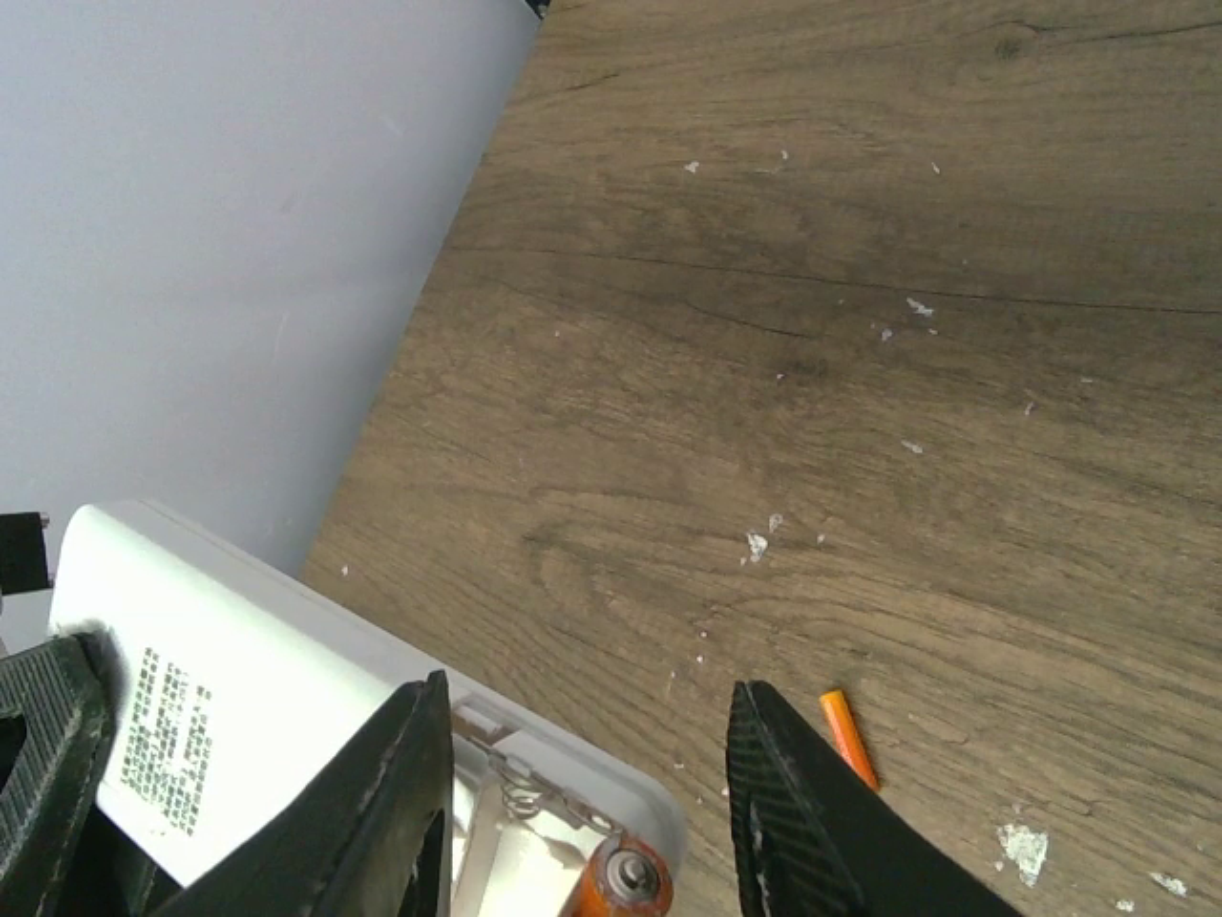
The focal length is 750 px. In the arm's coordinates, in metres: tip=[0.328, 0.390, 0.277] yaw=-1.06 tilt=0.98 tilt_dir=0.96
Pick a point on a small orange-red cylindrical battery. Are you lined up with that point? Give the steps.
Small orange-red cylindrical battery: pixel (625, 879)
Spot straight below the gripper: (976, 761)
Error right in the image ~ 0.001 m
Error up in the image ~ -0.017 m
Image right, in the arm's axes = (cos(yaw), sin(yaw)) = (cos(-1.06), sin(-1.06)) = (0.489, -0.872)
Image up, in the arm's axes = (-sin(yaw), cos(yaw)) = (0.872, 0.489)
Move = error right * image right + error up * image up = 0.001 * (0.489, -0.872) + (-0.017) * (0.872, 0.489) = (-0.014, -0.009) m
Goal = tip + move = (0.328, 0.390) + (-0.014, -0.009) = (0.314, 0.381) m
Distance to move = sqrt((-0.014)**2 + (-0.009)**2) = 0.017 m
Lined up (within 0.02 m)? 0.017 < 0.02, so yes
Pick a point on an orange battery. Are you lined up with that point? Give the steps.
Orange battery: pixel (846, 726)
Spot straight below the gripper: (976, 761)
Error right in the image ~ -0.047 m
Error up in the image ~ 0.014 m
Image right, in the arm's axes = (cos(yaw), sin(yaw)) = (cos(-1.06), sin(-1.06)) = (0.489, -0.872)
Image up, in the arm's axes = (-sin(yaw), cos(yaw)) = (0.872, 0.489)
Move = error right * image right + error up * image up = -0.047 * (0.489, -0.872) + 0.014 * (0.872, 0.489) = (-0.011, 0.048) m
Goal = tip + move = (0.328, 0.390) + (-0.011, 0.048) = (0.317, 0.438) m
Distance to move = sqrt((-0.011)**2 + 0.048**2) = 0.049 m
Lined up (within 0.02 m)? 0.049 >= 0.02, so no
